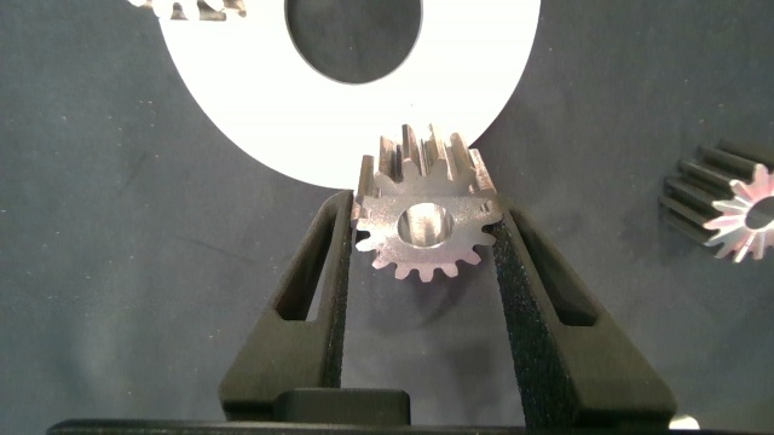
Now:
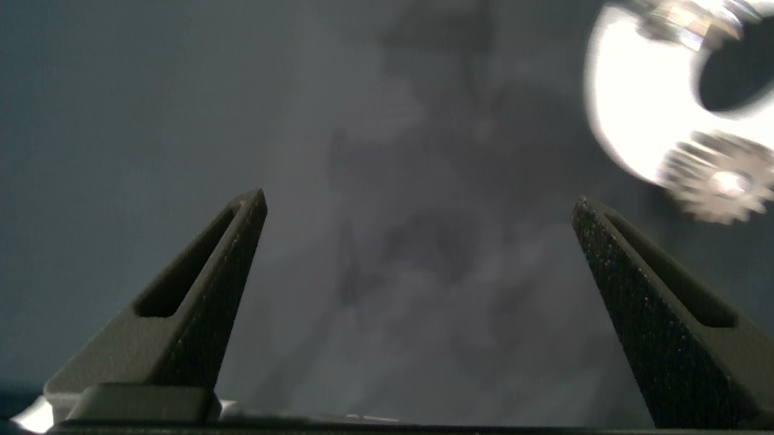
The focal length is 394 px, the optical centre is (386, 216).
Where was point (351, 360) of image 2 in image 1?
out of view
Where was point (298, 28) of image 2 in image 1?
out of view
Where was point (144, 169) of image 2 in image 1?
out of view
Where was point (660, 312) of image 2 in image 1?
on the gripper
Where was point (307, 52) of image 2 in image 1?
out of view
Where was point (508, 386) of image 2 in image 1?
out of view
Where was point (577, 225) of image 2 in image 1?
on the gripper
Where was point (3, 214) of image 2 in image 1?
out of view
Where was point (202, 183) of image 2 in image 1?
out of view
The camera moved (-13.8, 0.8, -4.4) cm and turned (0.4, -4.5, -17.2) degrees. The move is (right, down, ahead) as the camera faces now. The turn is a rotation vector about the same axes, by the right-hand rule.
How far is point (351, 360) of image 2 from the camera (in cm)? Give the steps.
Same point in image 1: out of view, so can't triangulate
Depth ≈ 31.0 cm
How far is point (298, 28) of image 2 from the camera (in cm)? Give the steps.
Same point in image 1: out of view, so can't triangulate
Depth ≈ 21.1 cm
